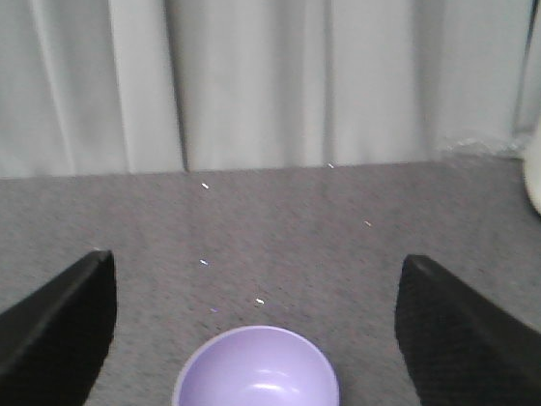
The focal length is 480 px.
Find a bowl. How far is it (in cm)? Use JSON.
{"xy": [258, 372], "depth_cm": 45.3}
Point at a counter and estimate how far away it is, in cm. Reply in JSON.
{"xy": [270, 223], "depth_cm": 68.2}
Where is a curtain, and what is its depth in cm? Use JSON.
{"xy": [242, 48], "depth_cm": 73.5}
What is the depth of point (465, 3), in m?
0.72
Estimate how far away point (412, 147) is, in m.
0.82
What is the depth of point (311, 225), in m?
0.68
